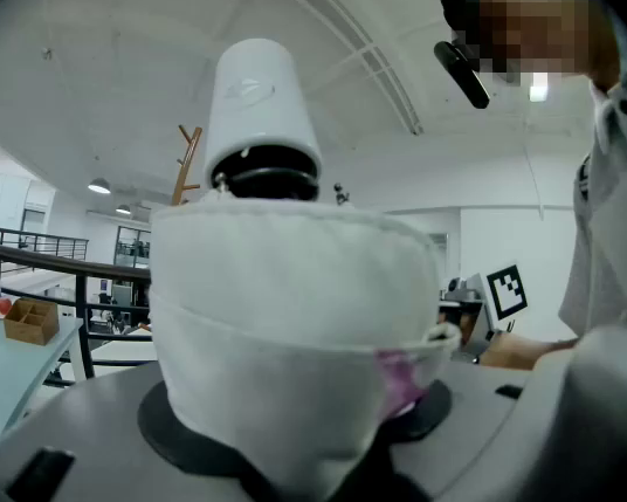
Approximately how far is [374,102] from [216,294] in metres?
3.195

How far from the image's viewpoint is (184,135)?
573mm

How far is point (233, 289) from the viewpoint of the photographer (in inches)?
2.43

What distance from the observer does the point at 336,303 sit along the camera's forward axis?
6.2cm

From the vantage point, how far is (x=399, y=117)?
7.063ft

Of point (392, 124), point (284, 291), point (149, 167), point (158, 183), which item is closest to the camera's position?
point (284, 291)

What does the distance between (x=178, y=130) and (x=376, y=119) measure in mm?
3638

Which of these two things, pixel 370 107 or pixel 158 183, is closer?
pixel 370 107

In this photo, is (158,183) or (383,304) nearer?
(383,304)

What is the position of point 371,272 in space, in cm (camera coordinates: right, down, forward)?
(2.2, 0.8, 6.5)

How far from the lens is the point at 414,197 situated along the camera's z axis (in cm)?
239.5

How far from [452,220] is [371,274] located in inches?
183.60

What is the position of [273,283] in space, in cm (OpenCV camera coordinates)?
(-1.4, 1.2, 6.1)

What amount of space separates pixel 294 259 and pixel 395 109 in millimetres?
3038

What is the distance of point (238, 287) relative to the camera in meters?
0.062

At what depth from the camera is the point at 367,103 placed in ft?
7.202

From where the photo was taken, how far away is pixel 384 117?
2402mm

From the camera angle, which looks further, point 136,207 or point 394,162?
point 136,207

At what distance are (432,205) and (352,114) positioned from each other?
1873mm

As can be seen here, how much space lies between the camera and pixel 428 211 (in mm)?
2342

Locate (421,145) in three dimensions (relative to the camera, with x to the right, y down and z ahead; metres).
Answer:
(1.706, -1.647, 2.347)

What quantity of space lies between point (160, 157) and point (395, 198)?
200.19 inches

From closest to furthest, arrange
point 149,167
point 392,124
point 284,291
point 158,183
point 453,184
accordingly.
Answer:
1. point 284,291
2. point 453,184
3. point 392,124
4. point 149,167
5. point 158,183
